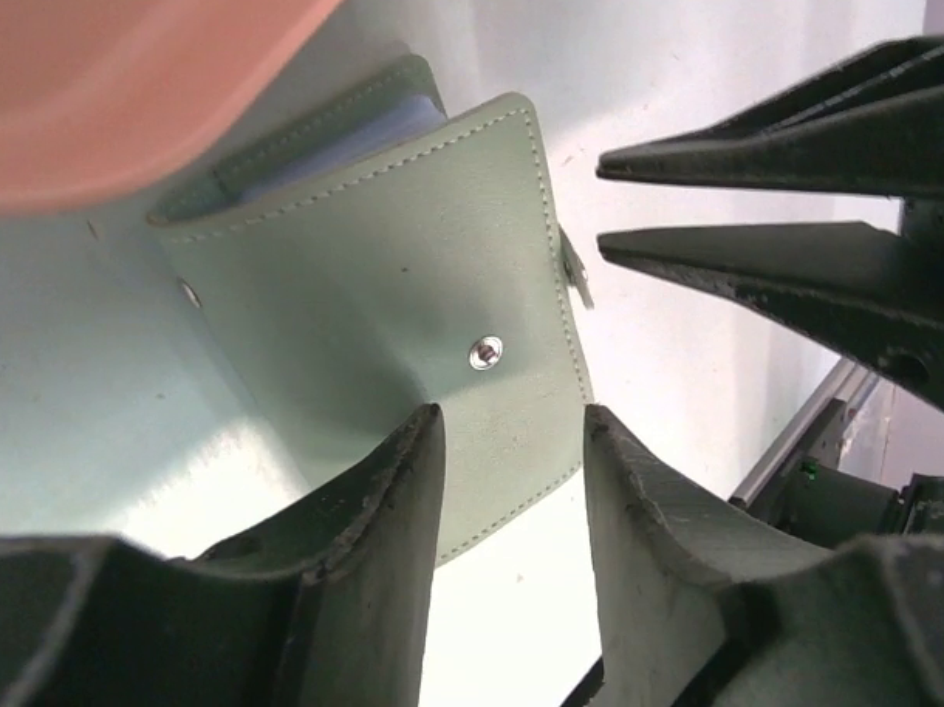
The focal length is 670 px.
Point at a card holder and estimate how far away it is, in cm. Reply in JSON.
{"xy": [390, 262], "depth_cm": 13.0}
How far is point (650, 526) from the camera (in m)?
0.080
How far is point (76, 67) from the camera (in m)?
0.109
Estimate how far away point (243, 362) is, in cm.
13.1
